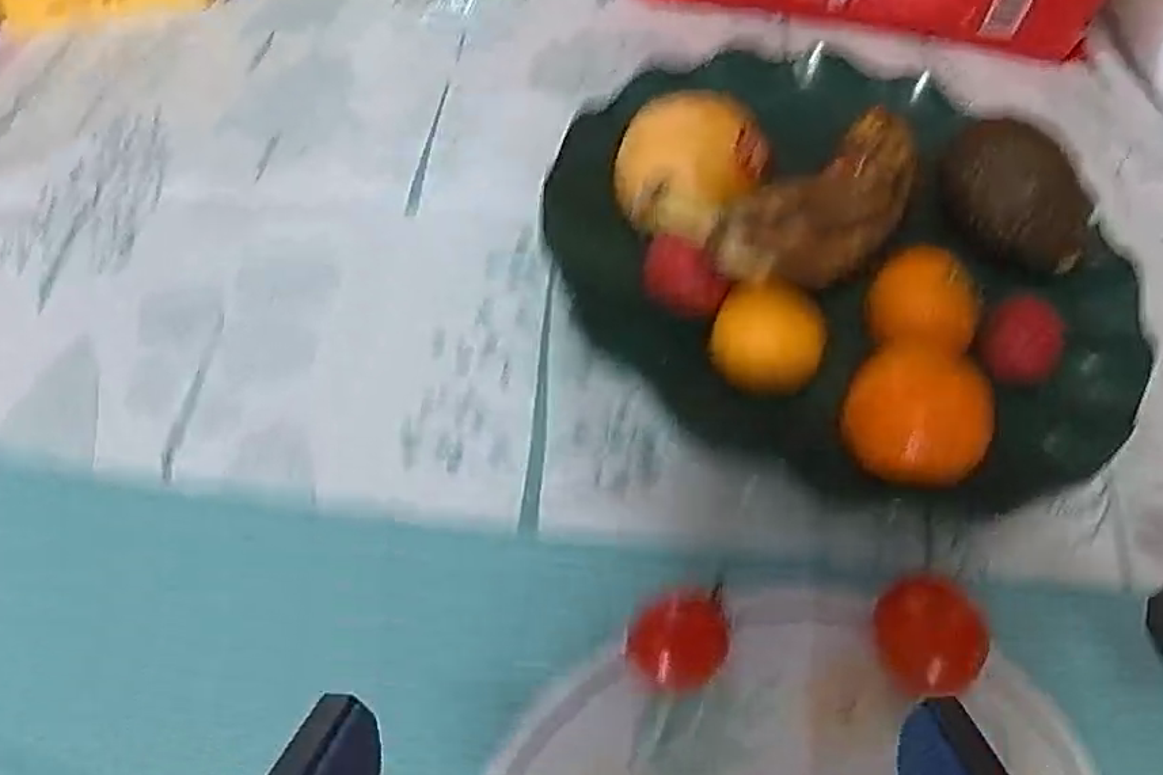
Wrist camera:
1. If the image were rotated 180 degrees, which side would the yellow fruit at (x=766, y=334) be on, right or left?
left
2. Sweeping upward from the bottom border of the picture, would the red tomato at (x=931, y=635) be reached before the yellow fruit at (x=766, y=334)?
yes
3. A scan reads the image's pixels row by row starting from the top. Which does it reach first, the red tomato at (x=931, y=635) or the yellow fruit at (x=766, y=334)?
the yellow fruit
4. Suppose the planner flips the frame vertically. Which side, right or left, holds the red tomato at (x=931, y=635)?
right
